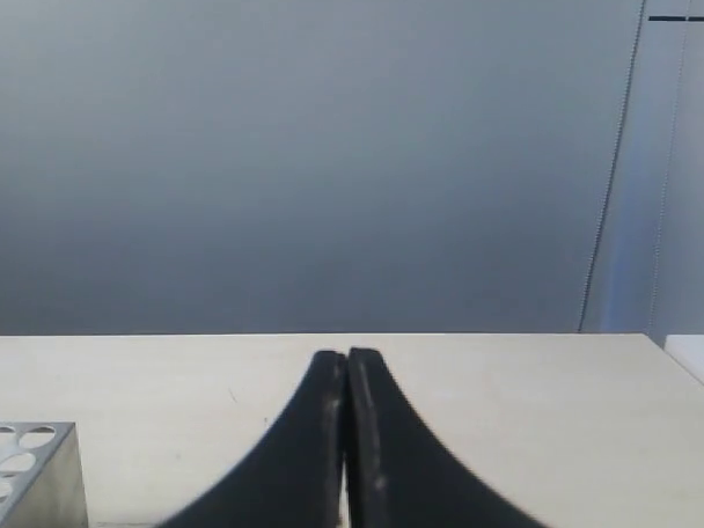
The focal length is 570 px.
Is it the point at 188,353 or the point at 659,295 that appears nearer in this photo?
the point at 188,353

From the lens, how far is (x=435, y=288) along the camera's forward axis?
3.181ft

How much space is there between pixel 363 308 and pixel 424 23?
46.1cm

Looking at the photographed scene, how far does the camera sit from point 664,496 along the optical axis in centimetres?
45.0

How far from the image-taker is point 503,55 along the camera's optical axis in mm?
844

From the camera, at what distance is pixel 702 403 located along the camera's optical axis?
0.567 m

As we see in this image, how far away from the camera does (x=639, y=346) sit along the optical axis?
26.60 inches

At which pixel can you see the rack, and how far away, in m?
[28, 483], 0.335 m

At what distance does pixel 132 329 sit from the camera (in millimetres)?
961

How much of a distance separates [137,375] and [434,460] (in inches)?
23.54

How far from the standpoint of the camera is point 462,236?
0.940 m

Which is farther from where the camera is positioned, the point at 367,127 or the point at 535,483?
the point at 367,127

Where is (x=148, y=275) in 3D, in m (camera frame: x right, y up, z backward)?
(-0.329, -0.017, -0.928)

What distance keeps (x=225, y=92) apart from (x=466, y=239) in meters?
0.445

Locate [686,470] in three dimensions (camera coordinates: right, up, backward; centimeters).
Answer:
(27.1, -16.7, -47.7)

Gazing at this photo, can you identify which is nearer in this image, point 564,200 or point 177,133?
point 177,133

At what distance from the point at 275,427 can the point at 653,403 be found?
0.579 metres

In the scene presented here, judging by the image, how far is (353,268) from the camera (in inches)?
37.24
